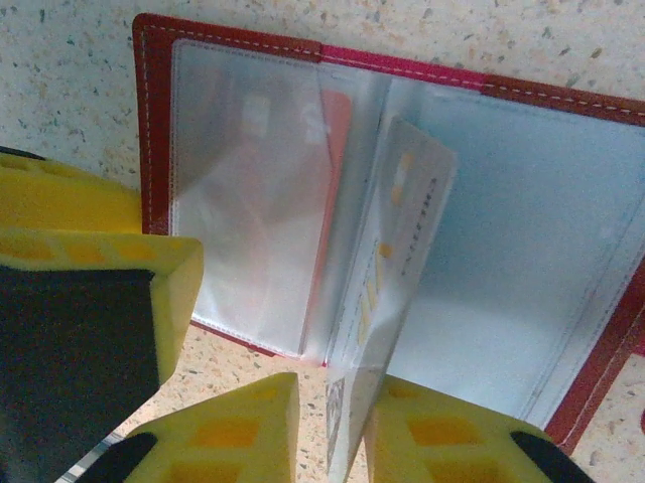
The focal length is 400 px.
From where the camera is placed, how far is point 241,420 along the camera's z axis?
0.233 feet

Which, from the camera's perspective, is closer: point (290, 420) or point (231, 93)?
point (290, 420)

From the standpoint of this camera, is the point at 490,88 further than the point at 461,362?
No

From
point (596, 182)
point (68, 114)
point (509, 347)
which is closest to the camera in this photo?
point (596, 182)

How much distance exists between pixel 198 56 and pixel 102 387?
94 mm

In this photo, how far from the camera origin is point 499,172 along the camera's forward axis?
0.106 metres

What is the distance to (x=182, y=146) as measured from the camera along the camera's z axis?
0.128 metres

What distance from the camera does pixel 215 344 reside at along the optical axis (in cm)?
16.0

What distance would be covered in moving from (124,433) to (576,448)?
201 millimetres

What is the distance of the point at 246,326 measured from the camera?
0.147 meters

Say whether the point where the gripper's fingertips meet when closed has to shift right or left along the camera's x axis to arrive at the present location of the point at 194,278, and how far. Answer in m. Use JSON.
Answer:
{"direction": "left", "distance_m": 0.039}

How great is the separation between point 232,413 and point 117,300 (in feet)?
0.114

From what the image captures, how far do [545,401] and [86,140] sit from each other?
0.183 meters

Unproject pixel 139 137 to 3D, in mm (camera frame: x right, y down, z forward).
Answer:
(-62, -37, 132)

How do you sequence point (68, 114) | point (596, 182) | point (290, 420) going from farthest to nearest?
point (68, 114) > point (596, 182) > point (290, 420)

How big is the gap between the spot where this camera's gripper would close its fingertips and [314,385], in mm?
61

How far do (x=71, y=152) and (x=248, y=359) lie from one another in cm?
10.5

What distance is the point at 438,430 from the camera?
0.071 meters

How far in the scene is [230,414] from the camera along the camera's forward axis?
71mm

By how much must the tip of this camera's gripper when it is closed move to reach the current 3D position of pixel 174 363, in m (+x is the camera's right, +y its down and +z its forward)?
(-0.041, -0.003, 0.012)

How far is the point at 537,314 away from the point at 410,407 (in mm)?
65

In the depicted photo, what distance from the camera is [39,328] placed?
0.072 metres

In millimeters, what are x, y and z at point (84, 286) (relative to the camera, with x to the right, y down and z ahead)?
(-46, 8, 75)

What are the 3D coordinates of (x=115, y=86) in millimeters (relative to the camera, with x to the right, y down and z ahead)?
(-71, -54, 133)

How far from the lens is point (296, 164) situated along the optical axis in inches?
4.63

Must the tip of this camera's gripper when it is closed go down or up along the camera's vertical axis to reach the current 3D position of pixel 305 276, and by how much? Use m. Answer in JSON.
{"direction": "up", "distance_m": 0.025}

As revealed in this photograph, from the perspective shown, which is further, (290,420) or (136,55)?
(136,55)
